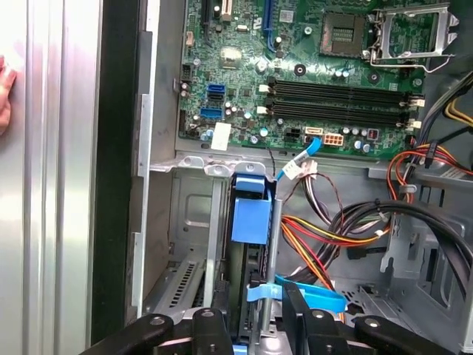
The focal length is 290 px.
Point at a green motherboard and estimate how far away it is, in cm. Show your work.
Position in the image: (276, 69)
Edge pixels: (182, 63), (423, 80)
Size in pixels = √((423 - 182)² + (80 - 63)²) = 242 px
Physical size ≈ 24.2 cm
Distance = focal length × physical size / size in pixels = 290 × 24.2 / 242 = 29.0 cm
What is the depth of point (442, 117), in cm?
30.4
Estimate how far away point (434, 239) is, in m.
0.316
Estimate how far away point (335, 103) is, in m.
0.294
